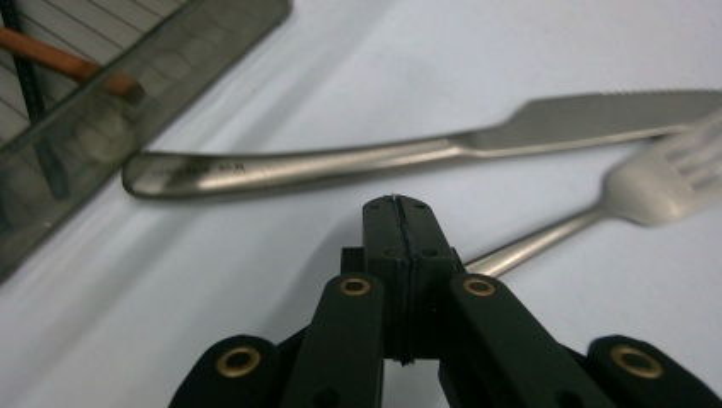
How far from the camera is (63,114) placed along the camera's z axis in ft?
0.315

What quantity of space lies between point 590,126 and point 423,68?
0.062 metres

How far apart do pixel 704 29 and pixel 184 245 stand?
0.706 feet

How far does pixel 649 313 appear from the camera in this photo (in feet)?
0.347

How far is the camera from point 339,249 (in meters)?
0.113

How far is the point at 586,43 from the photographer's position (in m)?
0.147

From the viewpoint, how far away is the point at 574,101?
0.130 metres

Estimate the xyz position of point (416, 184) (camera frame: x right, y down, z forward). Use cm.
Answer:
(1.8, -0.7, 12.2)

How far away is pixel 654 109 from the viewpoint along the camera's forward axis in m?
0.127

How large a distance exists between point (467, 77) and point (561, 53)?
41mm

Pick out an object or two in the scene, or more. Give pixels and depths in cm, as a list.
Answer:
- brown stick (58, 55): 12.2 cm
- knife (409, 153): 12.4 cm

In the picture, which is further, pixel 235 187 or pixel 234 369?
pixel 235 187

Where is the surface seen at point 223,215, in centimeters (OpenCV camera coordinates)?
(-4.4, 0.3, 11.8)

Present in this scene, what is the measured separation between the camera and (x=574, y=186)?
12.2cm

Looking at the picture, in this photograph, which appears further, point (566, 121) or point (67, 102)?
point (566, 121)

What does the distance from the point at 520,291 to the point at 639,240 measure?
0.142 ft

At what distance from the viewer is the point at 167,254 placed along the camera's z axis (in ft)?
0.370

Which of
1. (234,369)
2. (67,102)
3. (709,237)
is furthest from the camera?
(709,237)
